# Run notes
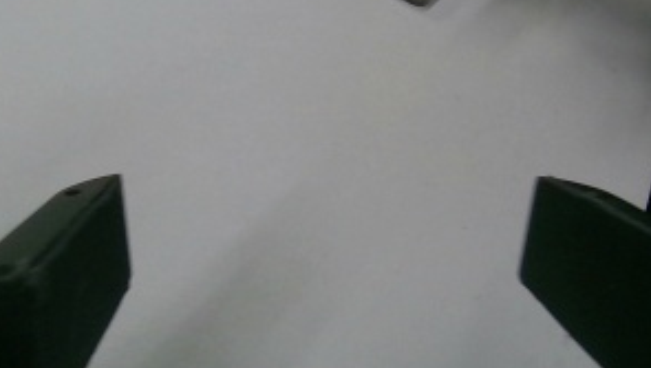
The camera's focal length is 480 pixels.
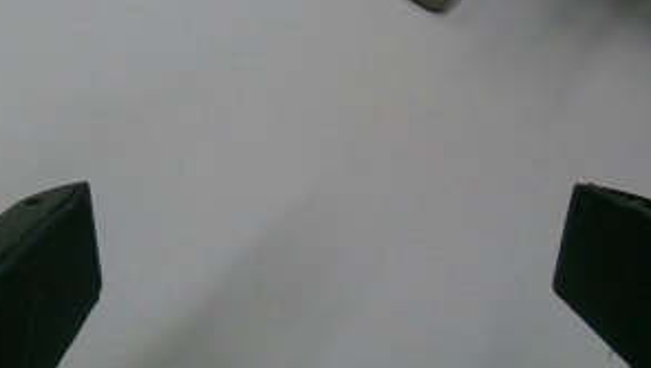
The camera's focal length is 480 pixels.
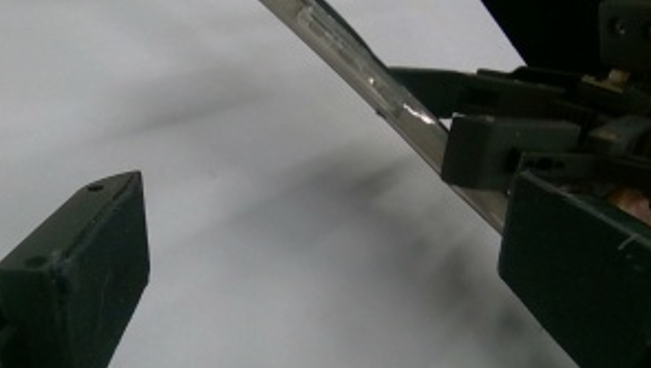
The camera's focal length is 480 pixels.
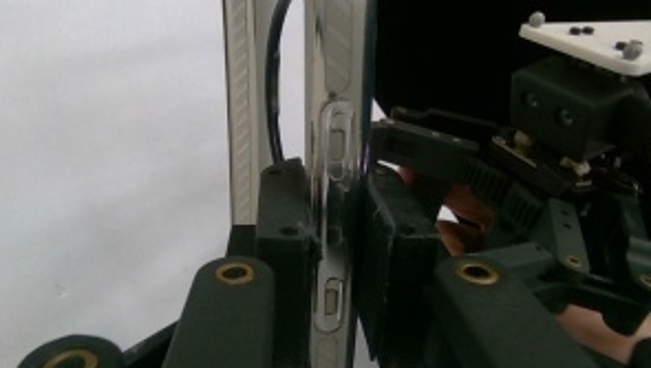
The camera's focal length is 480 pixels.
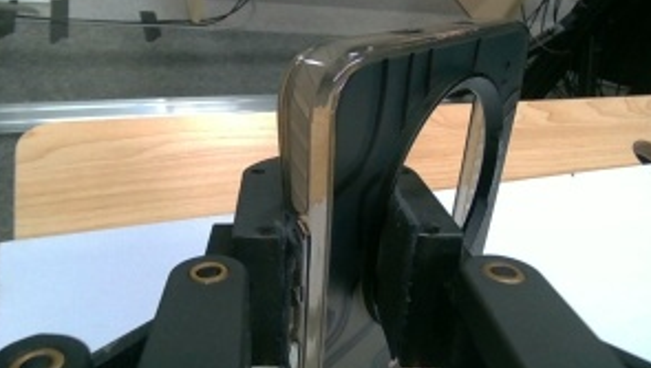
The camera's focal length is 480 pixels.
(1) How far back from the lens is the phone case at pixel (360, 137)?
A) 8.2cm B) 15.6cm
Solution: A) 8.2cm
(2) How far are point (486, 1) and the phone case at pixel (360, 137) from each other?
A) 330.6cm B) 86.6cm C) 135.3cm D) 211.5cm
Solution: D) 211.5cm
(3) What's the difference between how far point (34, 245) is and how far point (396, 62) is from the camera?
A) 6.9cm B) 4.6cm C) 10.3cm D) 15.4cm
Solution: D) 15.4cm
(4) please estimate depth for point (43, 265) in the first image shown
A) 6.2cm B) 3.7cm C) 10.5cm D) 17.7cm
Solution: A) 6.2cm
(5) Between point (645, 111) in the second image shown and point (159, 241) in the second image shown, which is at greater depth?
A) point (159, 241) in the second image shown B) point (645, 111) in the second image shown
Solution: B) point (645, 111) in the second image shown
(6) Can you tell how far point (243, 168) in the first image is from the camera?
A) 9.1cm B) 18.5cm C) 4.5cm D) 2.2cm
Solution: B) 18.5cm
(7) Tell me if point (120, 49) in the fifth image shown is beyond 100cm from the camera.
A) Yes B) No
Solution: A) Yes
